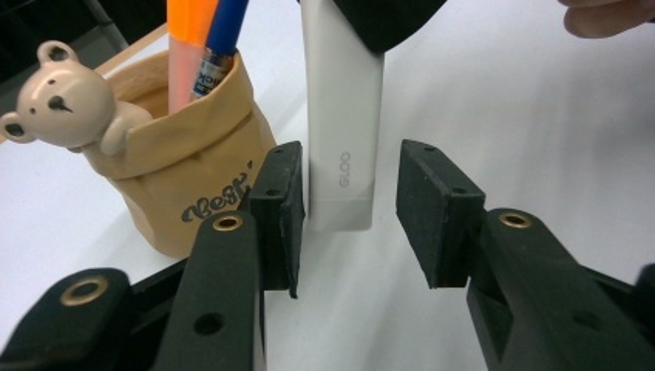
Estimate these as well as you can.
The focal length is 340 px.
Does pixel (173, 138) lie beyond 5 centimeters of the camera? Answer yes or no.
yes

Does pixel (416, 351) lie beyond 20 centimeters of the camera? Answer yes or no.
no

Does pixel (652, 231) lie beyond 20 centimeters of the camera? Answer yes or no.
no

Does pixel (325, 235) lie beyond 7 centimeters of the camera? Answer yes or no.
yes

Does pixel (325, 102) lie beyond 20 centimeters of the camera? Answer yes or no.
no

